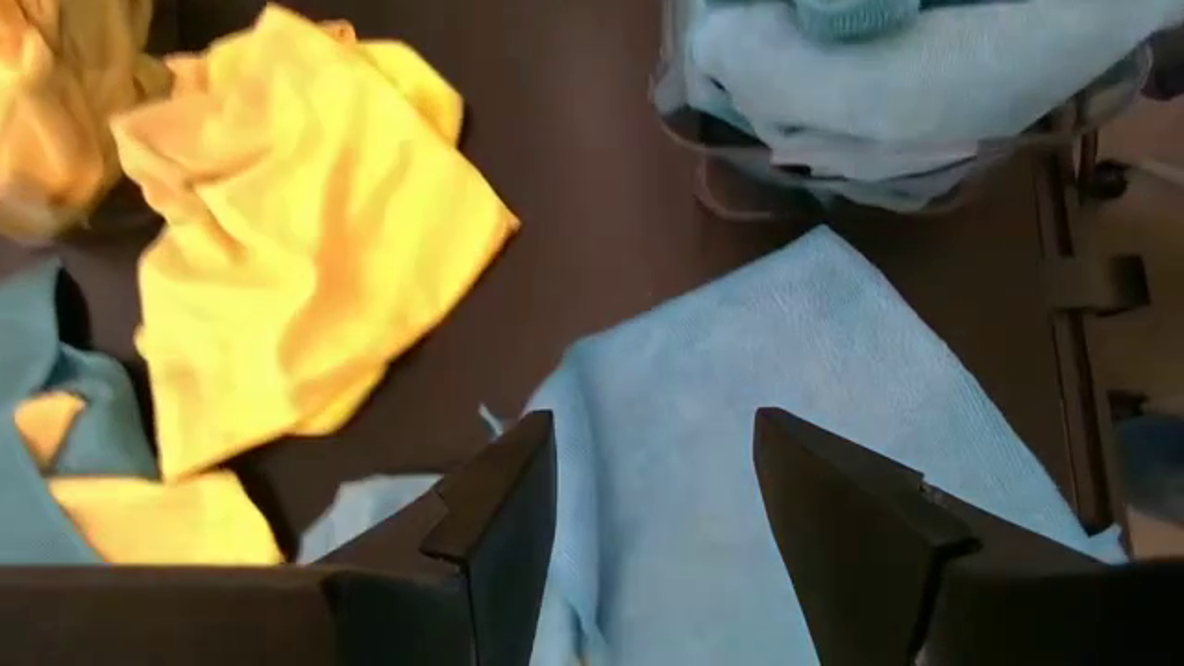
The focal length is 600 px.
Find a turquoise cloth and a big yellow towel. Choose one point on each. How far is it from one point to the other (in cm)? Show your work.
Turquoise cloth: at (43, 363), depth ≈ 37.0 cm
Big yellow towel: at (339, 230), depth ≈ 33.0 cm
Offset in the image plane ≈ 21.7 cm
Depth offset = 37.0 - 33.0 = 4.0 cm
Distance = √(offset in the image plane² + depth offset²) = √(21.7² + 4.0²) = 22.1 cm
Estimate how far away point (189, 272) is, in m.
0.333
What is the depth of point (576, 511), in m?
0.274
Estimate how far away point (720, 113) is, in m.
0.259
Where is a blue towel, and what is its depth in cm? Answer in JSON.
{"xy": [800, 335], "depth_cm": 29.9}
